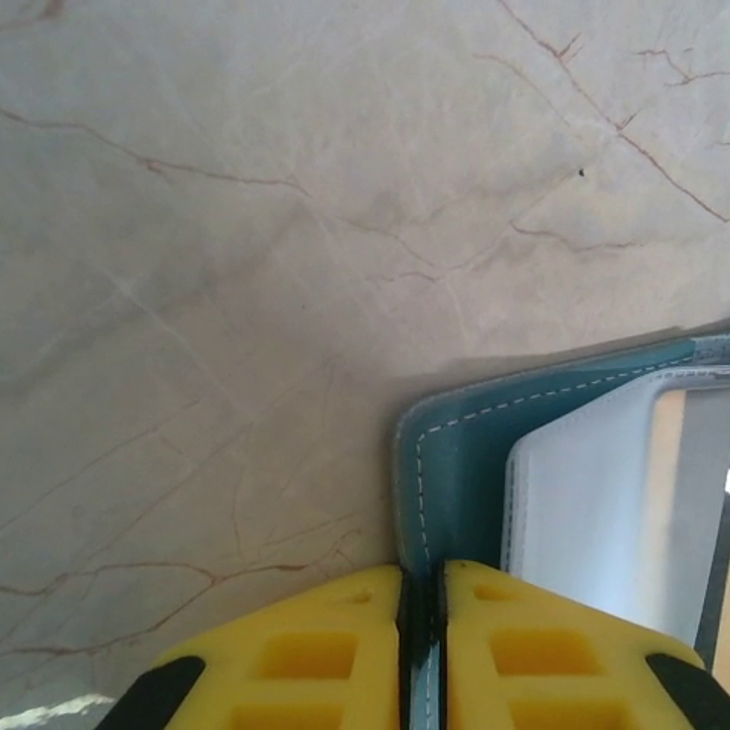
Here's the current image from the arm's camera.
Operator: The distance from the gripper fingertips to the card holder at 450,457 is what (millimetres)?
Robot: Roughly 24 mm
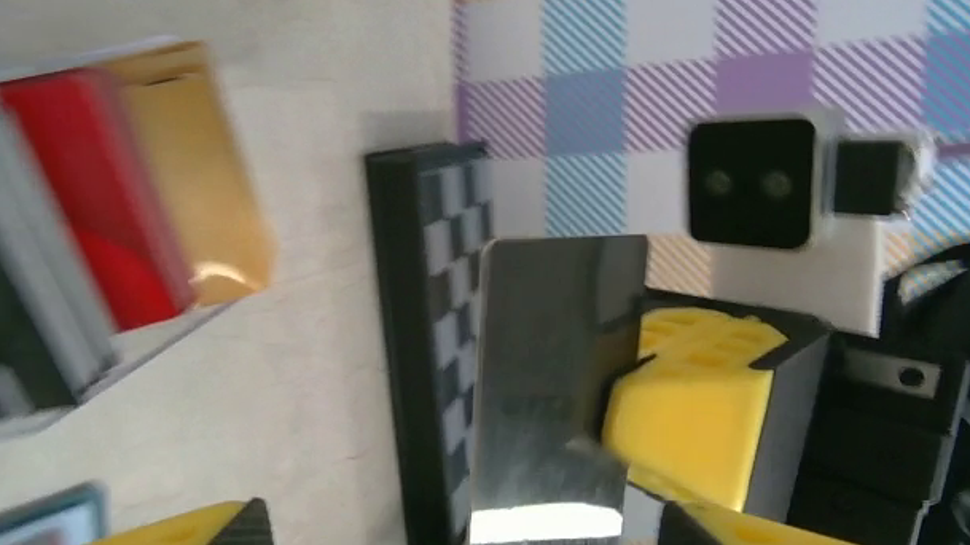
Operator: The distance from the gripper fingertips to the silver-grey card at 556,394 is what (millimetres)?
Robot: Roughly 45 mm
